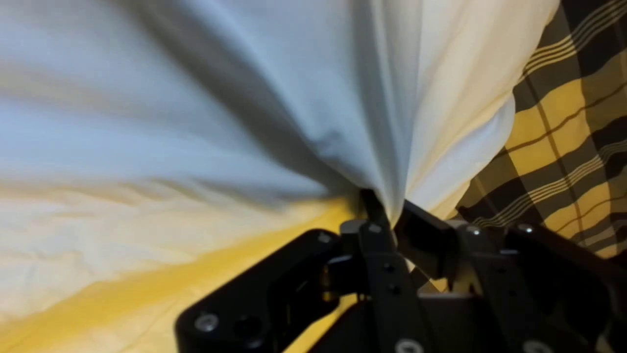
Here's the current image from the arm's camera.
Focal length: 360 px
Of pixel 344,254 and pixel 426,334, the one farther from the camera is pixel 344,254.
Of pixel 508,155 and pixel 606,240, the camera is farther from pixel 606,240.
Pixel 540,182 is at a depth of seventy-eight centimetres.
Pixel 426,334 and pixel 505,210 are eighty-four centimetres apart.
